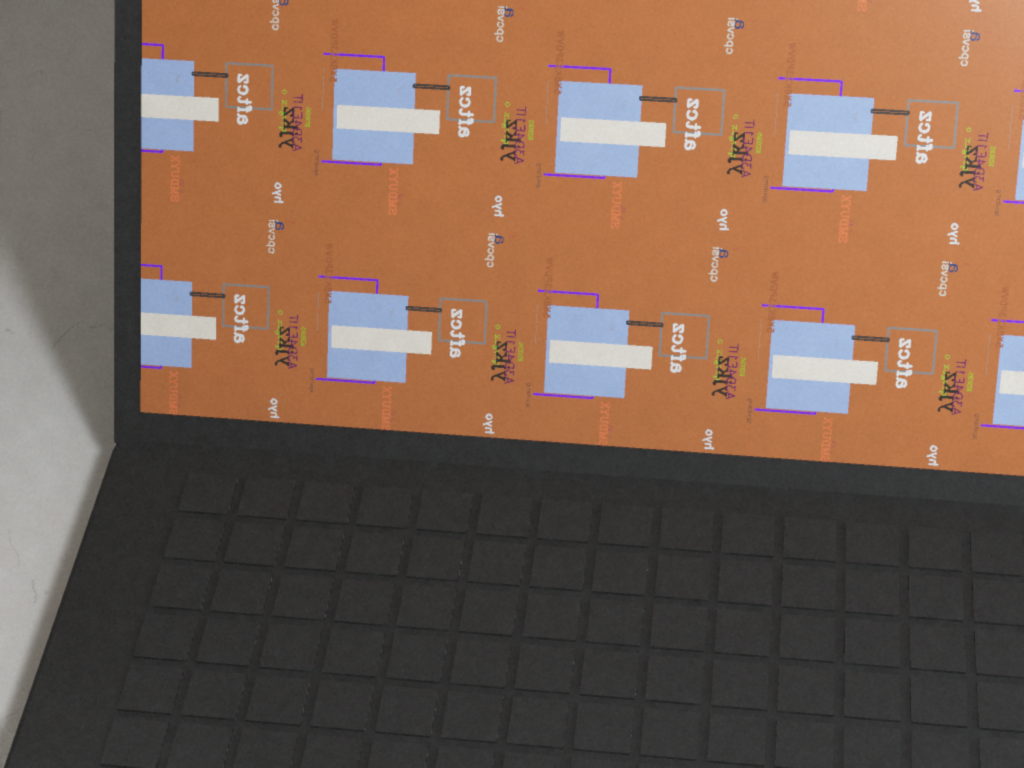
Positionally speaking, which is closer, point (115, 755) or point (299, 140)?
point (115, 755)

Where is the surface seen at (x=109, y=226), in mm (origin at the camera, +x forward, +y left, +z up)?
(764, 149, 58)

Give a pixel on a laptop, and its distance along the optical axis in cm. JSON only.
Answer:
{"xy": [556, 390], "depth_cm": 65.2}

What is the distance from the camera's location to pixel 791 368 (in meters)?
0.64

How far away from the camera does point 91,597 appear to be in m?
0.63

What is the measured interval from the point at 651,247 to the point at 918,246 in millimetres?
81

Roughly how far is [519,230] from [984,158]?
14.3 centimetres

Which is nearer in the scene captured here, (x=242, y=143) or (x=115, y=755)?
(x=115, y=755)

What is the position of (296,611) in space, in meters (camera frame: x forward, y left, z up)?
(0.620, 0.065, -0.069)

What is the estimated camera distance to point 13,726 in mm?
610

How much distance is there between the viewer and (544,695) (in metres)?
0.60

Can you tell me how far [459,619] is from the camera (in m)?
0.62

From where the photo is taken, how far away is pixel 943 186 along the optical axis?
2.046 ft

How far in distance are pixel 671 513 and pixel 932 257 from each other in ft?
0.37

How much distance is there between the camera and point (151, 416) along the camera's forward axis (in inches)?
26.37

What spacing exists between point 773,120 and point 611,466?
0.395 feet

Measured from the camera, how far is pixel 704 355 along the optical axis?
25.34 inches
